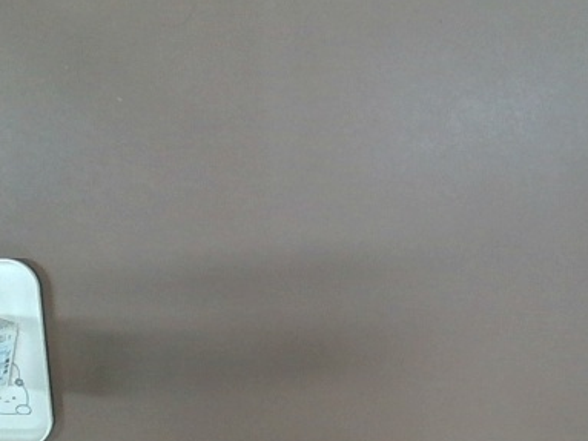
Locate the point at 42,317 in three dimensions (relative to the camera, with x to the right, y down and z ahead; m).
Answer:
(-0.278, 0.109, 0.684)

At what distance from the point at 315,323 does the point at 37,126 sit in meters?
0.363

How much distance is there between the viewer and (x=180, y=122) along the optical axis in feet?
2.127

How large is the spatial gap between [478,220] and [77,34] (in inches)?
18.07

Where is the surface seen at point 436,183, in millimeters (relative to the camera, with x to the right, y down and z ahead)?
(148, -38, 608)

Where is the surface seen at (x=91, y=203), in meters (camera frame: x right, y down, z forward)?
(-0.217, -0.016, 0.671)

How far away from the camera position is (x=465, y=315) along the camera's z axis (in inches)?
24.10

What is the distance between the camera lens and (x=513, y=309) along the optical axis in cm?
60.3

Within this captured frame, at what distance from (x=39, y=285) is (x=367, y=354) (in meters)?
0.372

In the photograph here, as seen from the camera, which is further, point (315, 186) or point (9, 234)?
point (9, 234)

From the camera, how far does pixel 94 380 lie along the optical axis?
2.252ft

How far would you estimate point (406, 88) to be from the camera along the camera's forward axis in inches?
23.89

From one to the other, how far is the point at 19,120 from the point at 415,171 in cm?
42.5

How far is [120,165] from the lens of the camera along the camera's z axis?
0.662 m

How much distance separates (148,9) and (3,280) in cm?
33.2

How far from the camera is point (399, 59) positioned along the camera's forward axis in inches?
23.85

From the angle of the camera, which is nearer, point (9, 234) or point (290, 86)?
point (290, 86)

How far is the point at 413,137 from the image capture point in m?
0.609

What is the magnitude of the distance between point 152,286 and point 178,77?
0.734 ft

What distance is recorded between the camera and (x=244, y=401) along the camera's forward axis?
2.163ft
